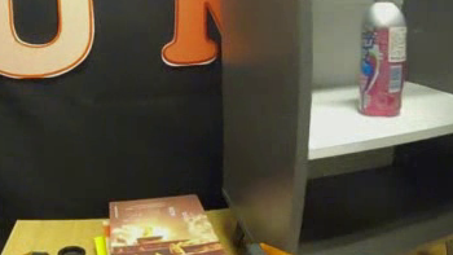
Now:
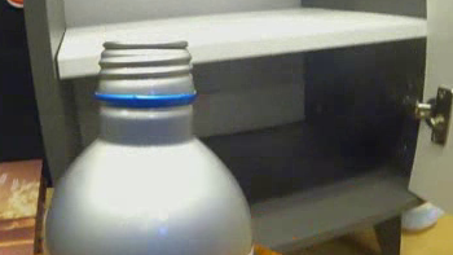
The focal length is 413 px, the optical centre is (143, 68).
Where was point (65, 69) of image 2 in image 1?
[314, 156]
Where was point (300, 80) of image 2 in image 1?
hidden
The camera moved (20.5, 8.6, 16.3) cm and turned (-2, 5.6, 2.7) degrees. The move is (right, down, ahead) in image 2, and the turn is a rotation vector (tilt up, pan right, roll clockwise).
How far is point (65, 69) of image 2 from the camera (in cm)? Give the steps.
Same point in image 1: (314, 156)
Lens distortion: too large to triangulate
Depth by eye ≈ 27.9 cm
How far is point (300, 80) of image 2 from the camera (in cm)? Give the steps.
Same point in image 1: hidden, so can't triangulate
Depth by eye ≈ 60.5 cm
